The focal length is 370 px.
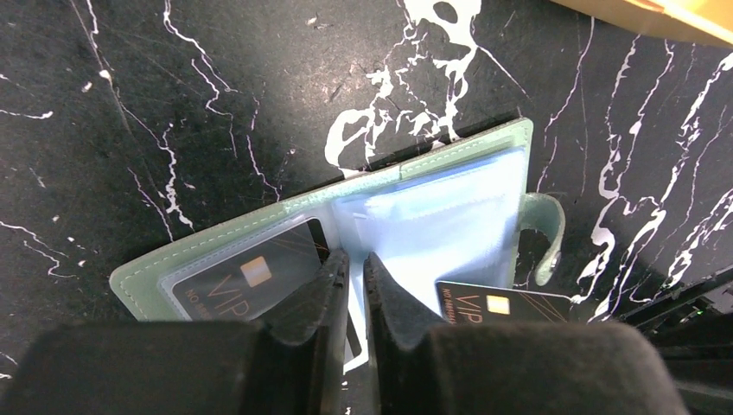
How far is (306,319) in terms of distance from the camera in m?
0.078

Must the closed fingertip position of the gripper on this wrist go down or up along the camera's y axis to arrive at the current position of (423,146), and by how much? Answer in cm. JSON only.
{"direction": "up", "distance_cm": 4.2}

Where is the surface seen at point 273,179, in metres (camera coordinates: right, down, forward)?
(-0.028, -0.010, 0.123)

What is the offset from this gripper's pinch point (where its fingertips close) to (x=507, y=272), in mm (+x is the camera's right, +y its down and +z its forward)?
(75, 13, 34)

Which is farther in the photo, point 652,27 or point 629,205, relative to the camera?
point 629,205

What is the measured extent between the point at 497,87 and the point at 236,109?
0.304 feet

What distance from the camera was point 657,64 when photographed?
0.530 ft

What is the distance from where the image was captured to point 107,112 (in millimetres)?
96

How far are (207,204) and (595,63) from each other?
15.7cm

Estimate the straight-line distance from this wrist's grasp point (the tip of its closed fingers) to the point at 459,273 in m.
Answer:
0.052

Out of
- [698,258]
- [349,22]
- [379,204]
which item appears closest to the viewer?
[349,22]

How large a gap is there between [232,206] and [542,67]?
0.405 feet

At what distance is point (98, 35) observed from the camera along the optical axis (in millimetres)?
87

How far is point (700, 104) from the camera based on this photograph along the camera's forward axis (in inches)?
7.41

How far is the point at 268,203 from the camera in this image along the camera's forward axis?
0.418 feet

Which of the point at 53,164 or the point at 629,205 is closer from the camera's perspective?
the point at 53,164

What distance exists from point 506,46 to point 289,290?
0.384 feet

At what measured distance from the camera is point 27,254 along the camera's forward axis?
107 millimetres

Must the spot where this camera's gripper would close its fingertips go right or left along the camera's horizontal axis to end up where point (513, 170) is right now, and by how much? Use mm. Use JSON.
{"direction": "right", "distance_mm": 64}

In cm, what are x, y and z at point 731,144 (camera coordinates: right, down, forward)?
(22.2, -4.0, 22.1)

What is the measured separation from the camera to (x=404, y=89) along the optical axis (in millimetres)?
124

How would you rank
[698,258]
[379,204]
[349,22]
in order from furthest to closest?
1. [698,258]
2. [379,204]
3. [349,22]

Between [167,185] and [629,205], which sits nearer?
[167,185]

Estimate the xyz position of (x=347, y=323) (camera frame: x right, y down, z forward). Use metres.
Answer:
(-0.005, 0.050, 0.165)

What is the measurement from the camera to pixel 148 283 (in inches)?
4.77

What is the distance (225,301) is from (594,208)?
192 millimetres

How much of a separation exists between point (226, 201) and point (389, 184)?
0.057m
